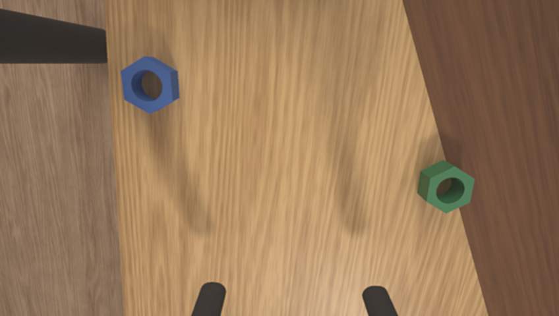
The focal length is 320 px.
1. What is the distance between the camera and the nut @ (136, 88) in millimeters?
129 mm
2. So how far away from us is pixel (220, 193) in this picture in millimeters?
149 mm
3. Find the difference in distance from the camera, pixel (84, 26) versus pixel (414, 154). (Unit: millimeters)
588 mm
4. Range to pixel (165, 98) in millimeters?
126 mm
5. From where this photo was taken, how far away is pixel (500, 51) in millimeters?
131 mm
6. Pixel (483, 252): more than 400 mm from the lens or not?
no
7. Need depth of pixel (469, 277) from the camera. (Unit: millimeters)
163 mm
